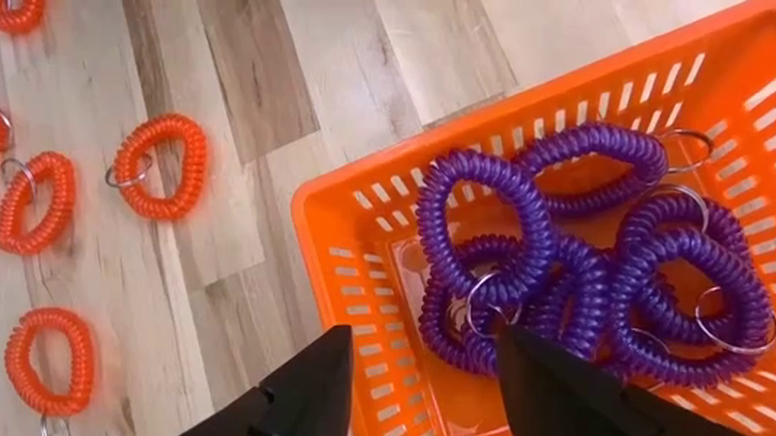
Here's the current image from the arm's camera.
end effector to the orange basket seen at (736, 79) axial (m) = 0.06
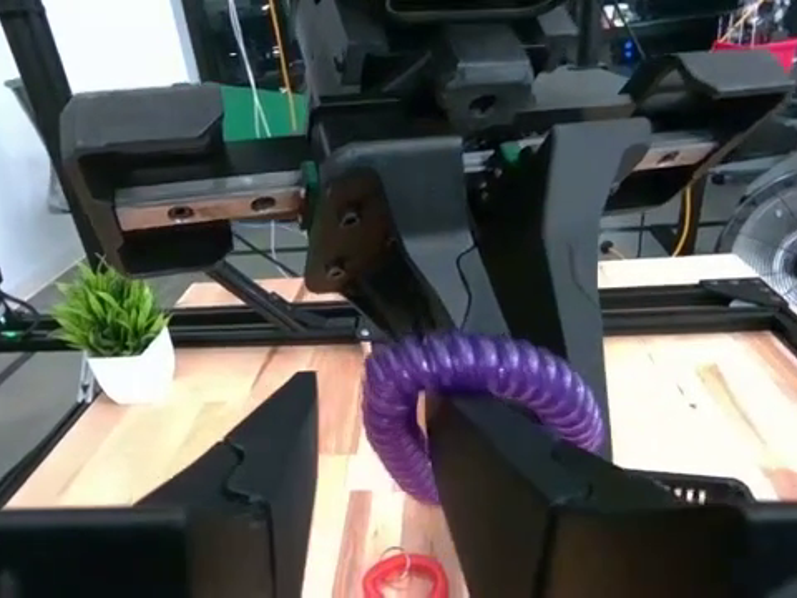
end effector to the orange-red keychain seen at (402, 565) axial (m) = 0.19
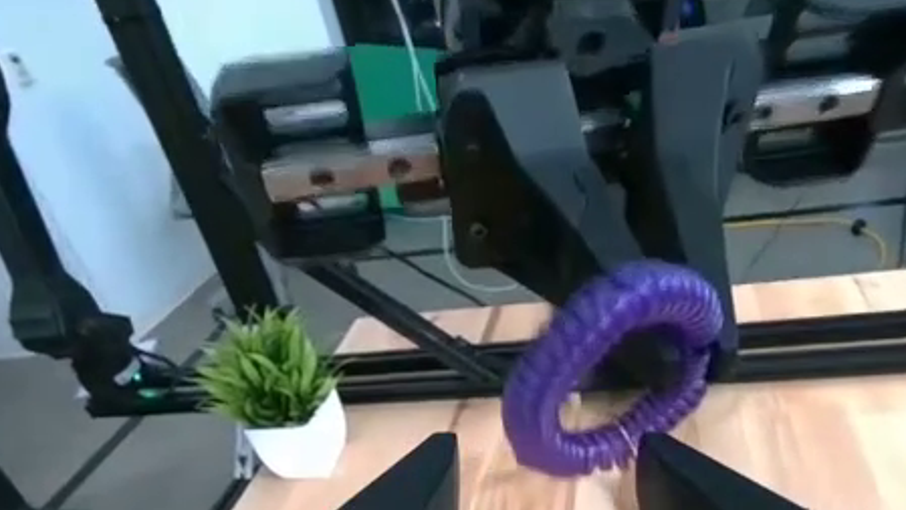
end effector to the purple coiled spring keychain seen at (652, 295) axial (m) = 0.01
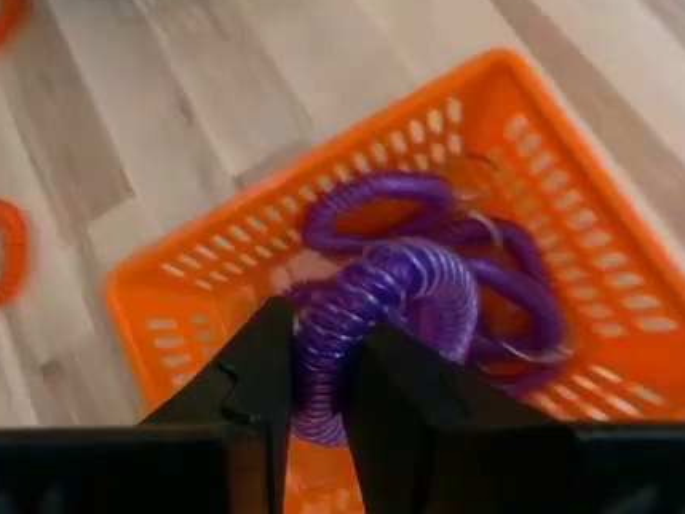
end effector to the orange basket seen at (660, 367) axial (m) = 0.03
